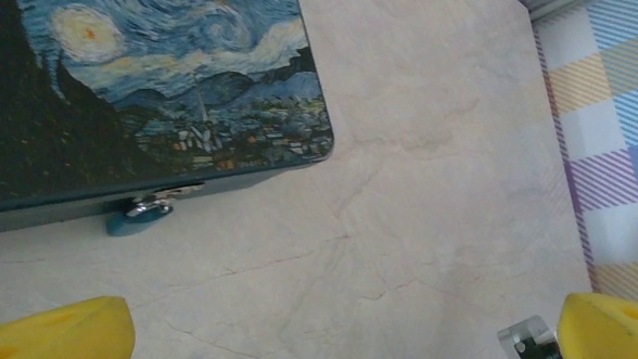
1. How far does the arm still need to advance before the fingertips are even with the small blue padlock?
About 9.2 centimeters.
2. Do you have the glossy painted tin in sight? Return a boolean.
True
